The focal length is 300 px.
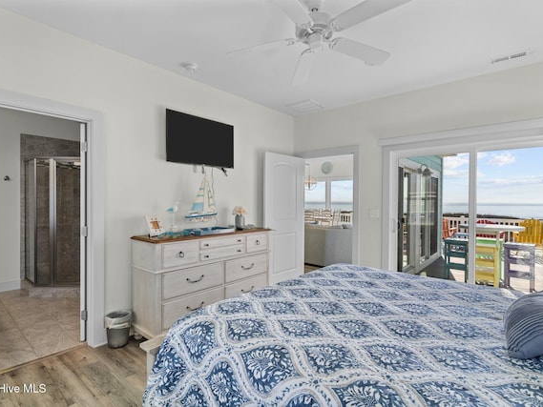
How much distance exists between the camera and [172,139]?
3.07m

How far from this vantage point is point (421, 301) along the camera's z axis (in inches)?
67.2

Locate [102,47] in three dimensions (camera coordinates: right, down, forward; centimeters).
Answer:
(-149, -138, 257)

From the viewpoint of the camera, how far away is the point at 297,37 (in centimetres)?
203

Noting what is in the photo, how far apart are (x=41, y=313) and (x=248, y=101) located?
11.5 ft

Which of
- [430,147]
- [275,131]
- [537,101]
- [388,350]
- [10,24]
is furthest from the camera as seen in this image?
[275,131]

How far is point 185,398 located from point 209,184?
252 cm

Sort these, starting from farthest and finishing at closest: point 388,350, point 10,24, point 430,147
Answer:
point 430,147 → point 10,24 → point 388,350

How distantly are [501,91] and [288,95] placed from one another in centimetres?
225

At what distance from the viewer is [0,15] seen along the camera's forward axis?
204 centimetres

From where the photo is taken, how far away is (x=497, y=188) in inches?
127

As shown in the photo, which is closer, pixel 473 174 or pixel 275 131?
pixel 473 174

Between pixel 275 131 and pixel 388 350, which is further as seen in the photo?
pixel 275 131

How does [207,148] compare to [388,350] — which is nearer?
[388,350]

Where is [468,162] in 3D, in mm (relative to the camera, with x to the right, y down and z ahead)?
(2210, -462, 3387)

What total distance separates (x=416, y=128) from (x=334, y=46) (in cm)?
202

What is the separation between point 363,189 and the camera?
4.02 metres

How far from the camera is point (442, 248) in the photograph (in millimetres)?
3636

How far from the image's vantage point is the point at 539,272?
3.09 m

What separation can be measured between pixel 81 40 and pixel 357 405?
123 inches

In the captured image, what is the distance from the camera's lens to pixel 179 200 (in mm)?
3196

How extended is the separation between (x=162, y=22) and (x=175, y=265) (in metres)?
1.96

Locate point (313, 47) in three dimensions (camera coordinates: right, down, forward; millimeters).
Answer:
(289, -1089, 2065)
